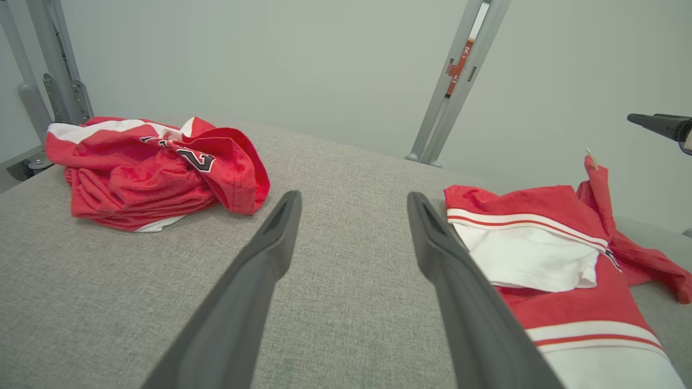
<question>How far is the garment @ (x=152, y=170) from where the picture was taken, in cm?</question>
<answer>21.8 centimeters.</answer>
